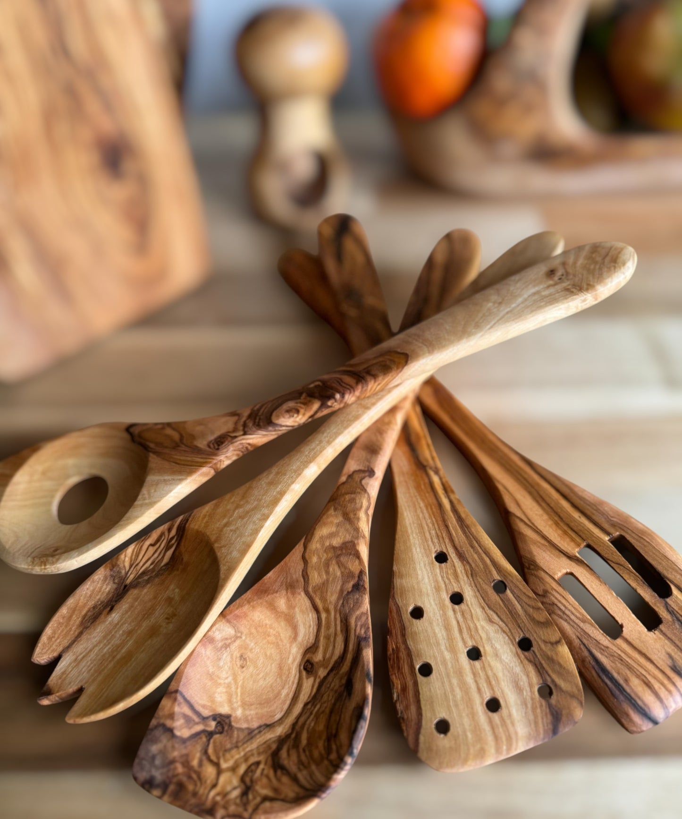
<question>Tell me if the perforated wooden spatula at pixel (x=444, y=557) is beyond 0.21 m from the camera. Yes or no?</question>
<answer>yes</answer>
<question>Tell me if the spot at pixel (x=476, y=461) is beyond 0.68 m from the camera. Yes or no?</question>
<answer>no</answer>
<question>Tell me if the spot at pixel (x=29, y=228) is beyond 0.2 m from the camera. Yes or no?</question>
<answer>yes</answer>
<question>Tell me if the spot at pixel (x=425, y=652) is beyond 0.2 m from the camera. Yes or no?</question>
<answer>yes</answer>
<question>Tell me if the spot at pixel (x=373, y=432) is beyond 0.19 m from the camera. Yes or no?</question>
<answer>yes</answer>
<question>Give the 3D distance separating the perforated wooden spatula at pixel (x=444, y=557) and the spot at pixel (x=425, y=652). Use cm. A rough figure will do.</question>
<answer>5</answer>
